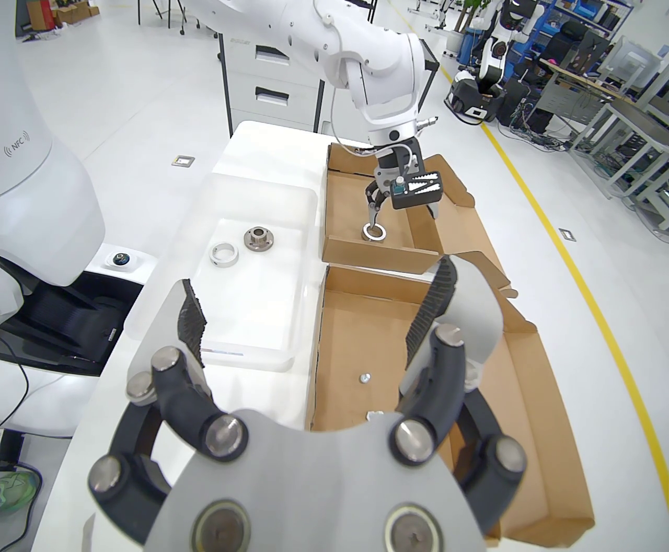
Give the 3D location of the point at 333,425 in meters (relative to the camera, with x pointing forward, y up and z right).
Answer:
(0.326, -0.209, 0.017)

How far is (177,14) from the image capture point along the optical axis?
3.672m

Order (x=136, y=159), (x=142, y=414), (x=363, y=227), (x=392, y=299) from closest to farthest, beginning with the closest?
(x=142, y=414), (x=392, y=299), (x=363, y=227), (x=136, y=159)

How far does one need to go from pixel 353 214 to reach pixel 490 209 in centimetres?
190.9

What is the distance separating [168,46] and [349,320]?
4155 millimetres

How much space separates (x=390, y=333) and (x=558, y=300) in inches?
70.43

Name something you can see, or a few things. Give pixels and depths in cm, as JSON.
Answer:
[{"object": "small bolt", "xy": [365, 377], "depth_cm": 36.0}]

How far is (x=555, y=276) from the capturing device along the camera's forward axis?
5.306 feet

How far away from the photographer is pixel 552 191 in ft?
7.562

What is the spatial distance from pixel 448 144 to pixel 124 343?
296.6cm

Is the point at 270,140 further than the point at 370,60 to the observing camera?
Yes

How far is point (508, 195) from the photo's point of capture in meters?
2.114

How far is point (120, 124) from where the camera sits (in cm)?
186.9

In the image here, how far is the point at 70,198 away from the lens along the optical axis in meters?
0.362

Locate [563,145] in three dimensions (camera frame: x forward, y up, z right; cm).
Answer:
(310.5, 166.8, 333.6)

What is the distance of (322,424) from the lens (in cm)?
32.5

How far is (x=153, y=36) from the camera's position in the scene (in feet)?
9.896

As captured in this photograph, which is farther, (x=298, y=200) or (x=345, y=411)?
(x=298, y=200)
